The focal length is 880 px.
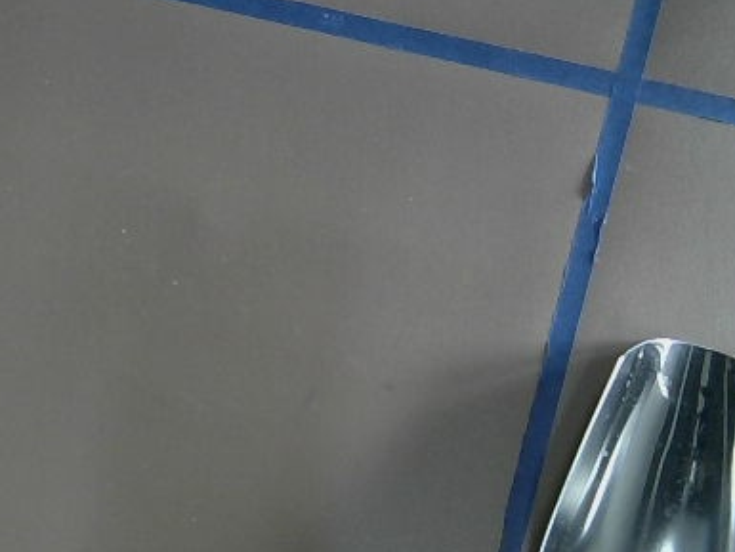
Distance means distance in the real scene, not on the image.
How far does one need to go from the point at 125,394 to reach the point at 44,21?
0.156 m

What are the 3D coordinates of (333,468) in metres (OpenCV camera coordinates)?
(-0.014, 0.078, 0.355)

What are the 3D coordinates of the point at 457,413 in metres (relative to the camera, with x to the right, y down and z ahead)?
(0.036, 0.055, 0.354)

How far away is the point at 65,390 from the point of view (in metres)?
0.359

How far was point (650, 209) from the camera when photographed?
0.354m

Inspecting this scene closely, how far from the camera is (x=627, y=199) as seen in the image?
1.163 feet

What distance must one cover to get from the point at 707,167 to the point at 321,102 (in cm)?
15.4

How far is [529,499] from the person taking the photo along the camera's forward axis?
0.352m

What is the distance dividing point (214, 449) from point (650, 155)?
0.210 meters

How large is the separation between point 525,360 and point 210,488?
13.8cm

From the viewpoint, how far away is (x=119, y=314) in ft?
1.180

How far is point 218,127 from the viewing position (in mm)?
361

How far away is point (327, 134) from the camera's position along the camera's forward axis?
359 millimetres

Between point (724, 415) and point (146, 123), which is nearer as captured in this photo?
point (724, 415)

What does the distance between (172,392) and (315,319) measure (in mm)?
66

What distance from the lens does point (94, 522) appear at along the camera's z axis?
35.7 centimetres

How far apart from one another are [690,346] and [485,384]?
0.079m

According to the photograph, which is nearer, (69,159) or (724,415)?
(724,415)

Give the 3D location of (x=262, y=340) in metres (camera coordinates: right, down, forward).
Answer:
(-0.043, 0.026, 0.357)

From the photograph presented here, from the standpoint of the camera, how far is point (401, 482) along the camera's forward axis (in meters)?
0.354
